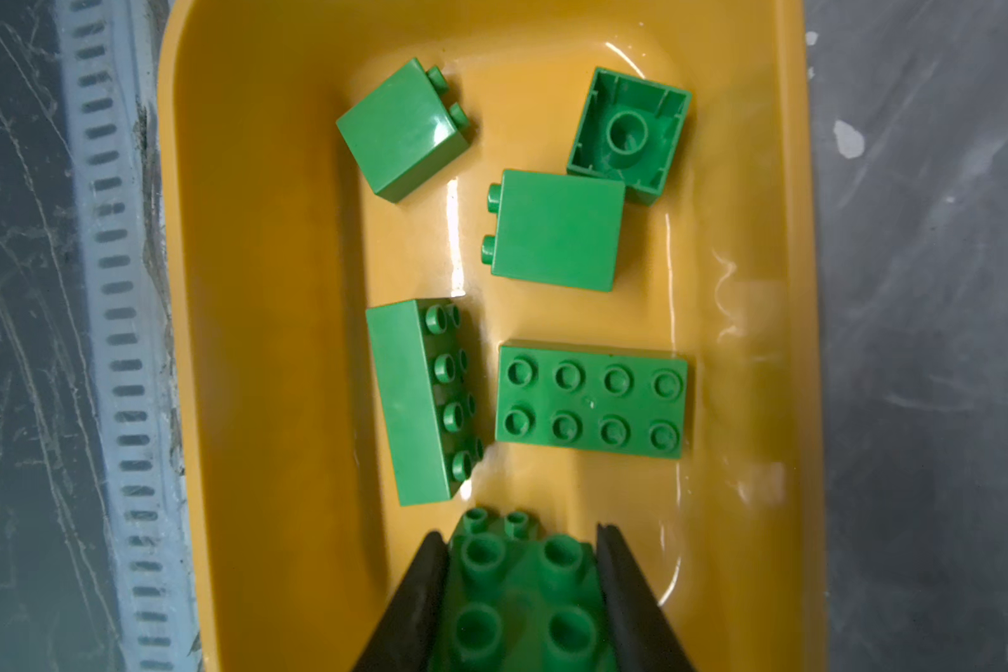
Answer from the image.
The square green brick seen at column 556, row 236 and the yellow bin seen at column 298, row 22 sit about eleven centimetres from each other.
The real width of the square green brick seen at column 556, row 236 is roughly four centimetres.
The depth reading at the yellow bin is fourteen centimetres.
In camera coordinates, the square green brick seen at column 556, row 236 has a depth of thirteen centimetres.
